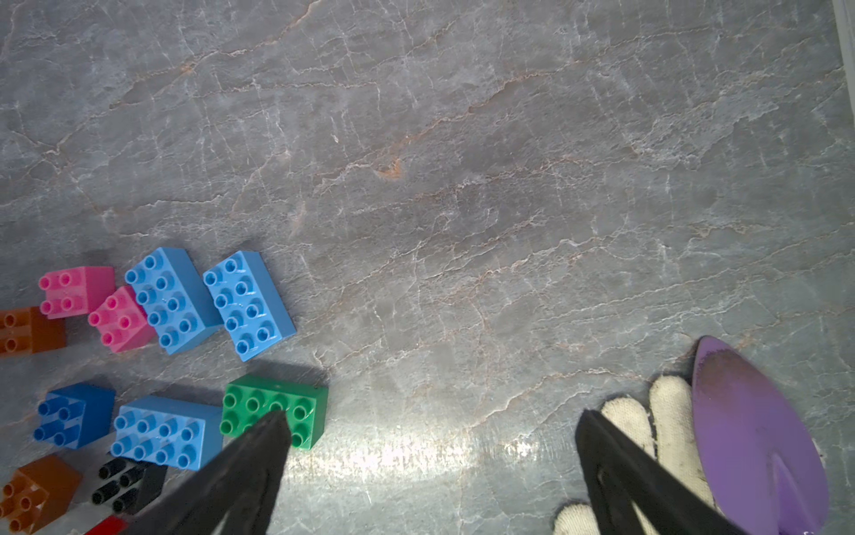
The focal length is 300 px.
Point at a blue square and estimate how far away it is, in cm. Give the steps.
Pixel: (247, 302)
Edge pixels: (227, 258), (269, 347)
Apparent size = √((269 − 227)² + (347 − 258)²) = 98 px
Actual size ≈ 6.3 cm
Depth = focal length × actual size ÷ apparent size = 300 × 6.3 ÷ 98 = 19.3 cm
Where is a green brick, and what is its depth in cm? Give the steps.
Pixel: (254, 396)
Edge pixels: (223, 403), (324, 420)
Apparent size = √((324 − 223)² + (420 − 403)²) = 102 px
Actual size ≈ 6.7 cm
Depth = focal length × actual size ÷ apparent size = 300 × 6.7 ÷ 102 = 19.7 cm
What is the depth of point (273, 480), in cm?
9.0
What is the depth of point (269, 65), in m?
0.226
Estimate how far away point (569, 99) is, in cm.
20.9
